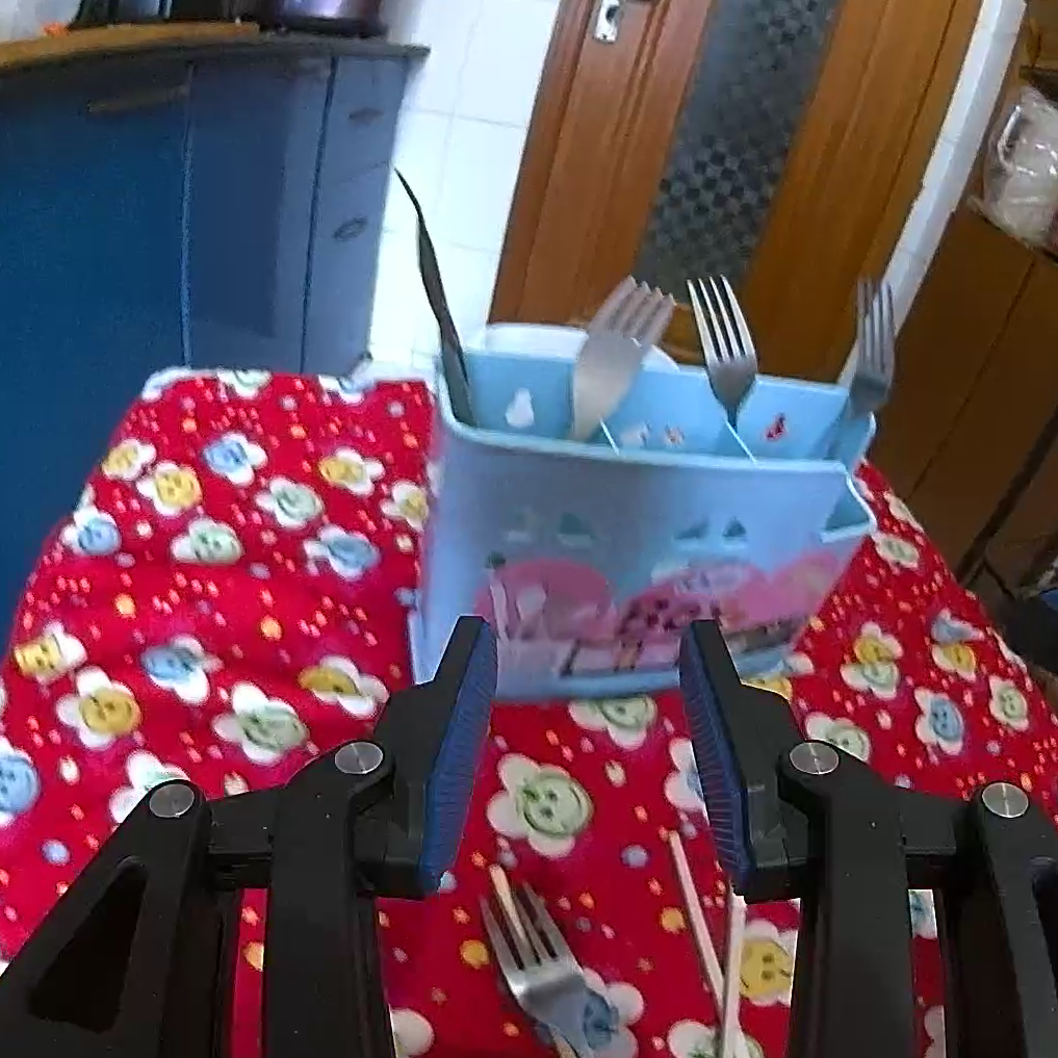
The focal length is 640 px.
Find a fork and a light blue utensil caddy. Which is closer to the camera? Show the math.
Fork: pixel (724, 336), depth ≈ 26.3 cm
Light blue utensil caddy: pixel (586, 552), depth ≈ 21.6 cm
Depths: 21.6 < 26.3
Closer to the camera: light blue utensil caddy
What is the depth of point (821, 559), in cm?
26.2
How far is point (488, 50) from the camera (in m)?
1.134
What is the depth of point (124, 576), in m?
0.246
